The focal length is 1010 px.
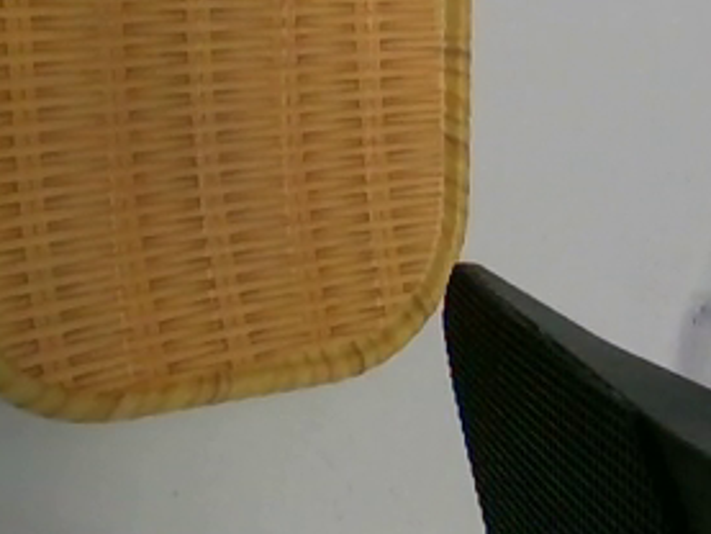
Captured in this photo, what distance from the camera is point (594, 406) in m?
0.101

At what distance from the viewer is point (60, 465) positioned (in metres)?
0.315

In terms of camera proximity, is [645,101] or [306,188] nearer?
[306,188]

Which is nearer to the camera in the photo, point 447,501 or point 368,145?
point 368,145

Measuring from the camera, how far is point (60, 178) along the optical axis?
28.8 cm

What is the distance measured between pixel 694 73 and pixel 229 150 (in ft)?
0.835

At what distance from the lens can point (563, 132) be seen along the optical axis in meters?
0.432

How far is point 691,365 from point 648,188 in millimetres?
91

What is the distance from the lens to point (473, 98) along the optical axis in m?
0.399

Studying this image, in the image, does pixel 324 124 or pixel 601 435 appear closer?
pixel 601 435

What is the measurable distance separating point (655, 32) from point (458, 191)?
14.9 centimetres

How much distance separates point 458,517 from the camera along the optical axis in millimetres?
425

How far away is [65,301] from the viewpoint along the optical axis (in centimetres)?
29.2

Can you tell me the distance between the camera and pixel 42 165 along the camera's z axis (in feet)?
0.929

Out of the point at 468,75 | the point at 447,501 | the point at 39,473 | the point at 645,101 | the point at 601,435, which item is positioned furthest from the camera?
the point at 645,101

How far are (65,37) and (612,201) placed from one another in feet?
0.865

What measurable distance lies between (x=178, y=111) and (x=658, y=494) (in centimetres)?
24.4

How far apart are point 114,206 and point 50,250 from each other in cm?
2.5

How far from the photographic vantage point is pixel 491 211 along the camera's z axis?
0.414 meters

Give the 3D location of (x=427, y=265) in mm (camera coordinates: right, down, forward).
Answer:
(25, -1, 371)

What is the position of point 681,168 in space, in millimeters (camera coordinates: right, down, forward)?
(146, -46, 482)

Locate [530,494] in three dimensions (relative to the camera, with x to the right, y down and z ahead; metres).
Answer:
(0.019, 0.025, 0.120)

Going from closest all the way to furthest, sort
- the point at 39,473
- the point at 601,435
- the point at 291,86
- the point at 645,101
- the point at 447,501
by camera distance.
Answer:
the point at 601,435, the point at 39,473, the point at 291,86, the point at 447,501, the point at 645,101
